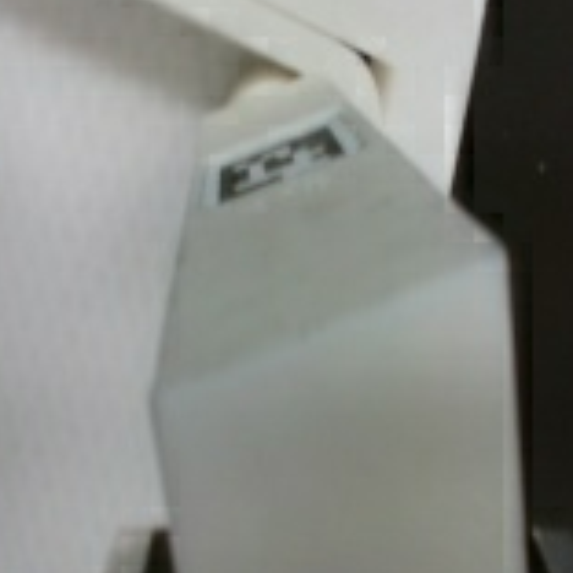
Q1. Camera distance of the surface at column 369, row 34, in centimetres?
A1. 14.5 centimetres

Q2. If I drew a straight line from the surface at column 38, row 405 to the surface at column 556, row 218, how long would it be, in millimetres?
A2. 169 millimetres

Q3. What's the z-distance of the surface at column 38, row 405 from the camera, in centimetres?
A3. 18.3 centimetres

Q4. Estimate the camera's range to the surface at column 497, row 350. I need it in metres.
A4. 0.066 metres

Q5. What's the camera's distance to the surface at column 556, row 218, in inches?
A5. 7.4 inches

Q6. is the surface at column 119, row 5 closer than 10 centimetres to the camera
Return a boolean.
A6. false

